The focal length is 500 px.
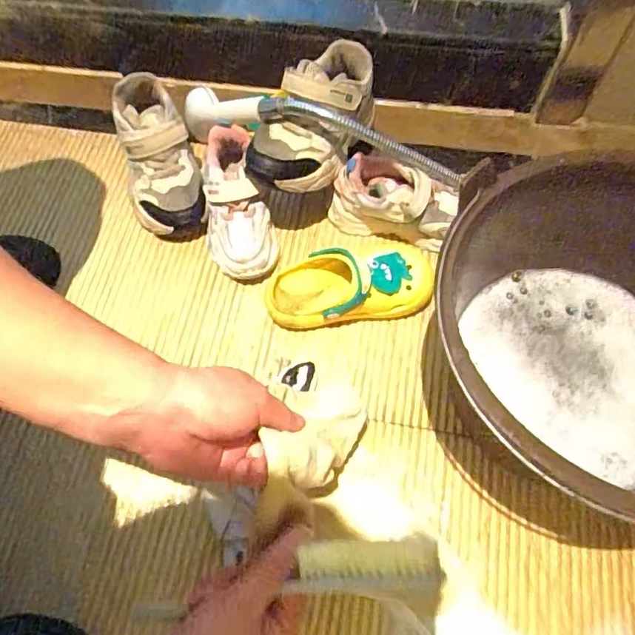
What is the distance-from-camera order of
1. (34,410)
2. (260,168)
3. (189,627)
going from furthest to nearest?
(260,168)
(189,627)
(34,410)

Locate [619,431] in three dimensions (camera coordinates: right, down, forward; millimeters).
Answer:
(253, 95, 423)

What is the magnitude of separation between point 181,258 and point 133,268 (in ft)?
0.201

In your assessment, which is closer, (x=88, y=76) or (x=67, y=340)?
(x=67, y=340)

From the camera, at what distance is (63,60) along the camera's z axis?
2.416ft

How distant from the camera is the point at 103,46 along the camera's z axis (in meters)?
0.705

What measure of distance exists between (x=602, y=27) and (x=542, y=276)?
0.330 meters

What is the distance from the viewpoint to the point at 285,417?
0.369 m

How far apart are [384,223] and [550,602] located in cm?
39.3

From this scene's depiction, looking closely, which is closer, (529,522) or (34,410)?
(34,410)

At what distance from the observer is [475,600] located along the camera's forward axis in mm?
429

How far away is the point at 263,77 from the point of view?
0.697 m

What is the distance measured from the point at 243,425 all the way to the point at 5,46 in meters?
0.730

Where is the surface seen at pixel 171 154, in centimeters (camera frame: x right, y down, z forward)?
(-16.6, -18.5, 57.2)

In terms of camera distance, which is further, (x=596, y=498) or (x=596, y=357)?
(x=596, y=357)

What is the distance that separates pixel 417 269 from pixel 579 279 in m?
0.155

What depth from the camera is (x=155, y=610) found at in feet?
1.462

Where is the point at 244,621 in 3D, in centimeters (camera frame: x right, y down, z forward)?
(-6.4, 26.6, 44.1)

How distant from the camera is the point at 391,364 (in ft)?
1.721

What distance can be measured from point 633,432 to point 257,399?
0.318m

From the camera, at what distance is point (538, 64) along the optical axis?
65.1 centimetres

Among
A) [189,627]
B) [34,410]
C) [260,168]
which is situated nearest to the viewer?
[34,410]

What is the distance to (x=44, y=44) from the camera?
2.362 ft
